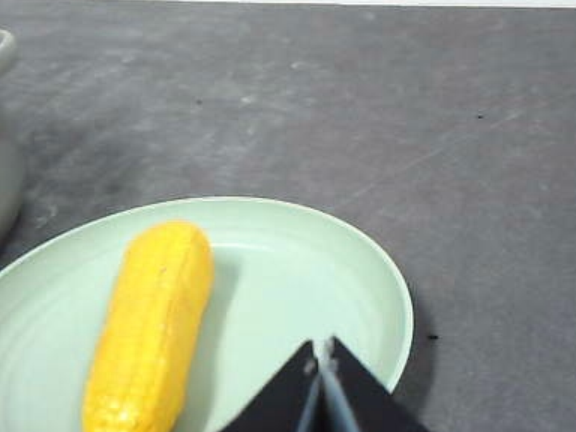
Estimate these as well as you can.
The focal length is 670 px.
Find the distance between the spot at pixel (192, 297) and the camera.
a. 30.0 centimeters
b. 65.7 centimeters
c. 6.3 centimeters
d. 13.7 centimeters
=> a
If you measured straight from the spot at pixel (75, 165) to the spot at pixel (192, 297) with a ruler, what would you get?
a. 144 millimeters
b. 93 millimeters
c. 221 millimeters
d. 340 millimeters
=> c
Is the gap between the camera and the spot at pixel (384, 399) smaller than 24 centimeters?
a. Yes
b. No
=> a
